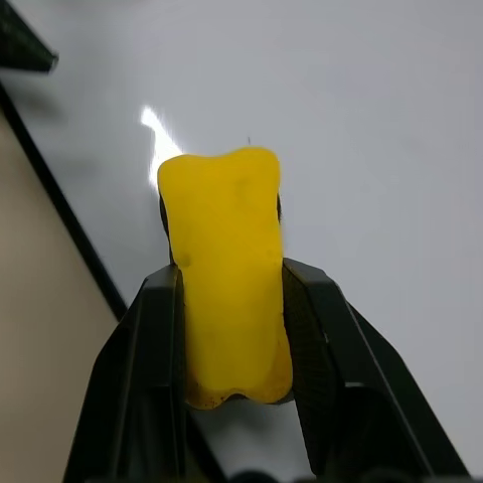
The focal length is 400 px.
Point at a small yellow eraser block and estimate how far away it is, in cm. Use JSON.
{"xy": [220, 198], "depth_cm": 10.3}
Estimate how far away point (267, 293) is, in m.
0.094
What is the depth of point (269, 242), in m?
0.099
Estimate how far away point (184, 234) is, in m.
0.100
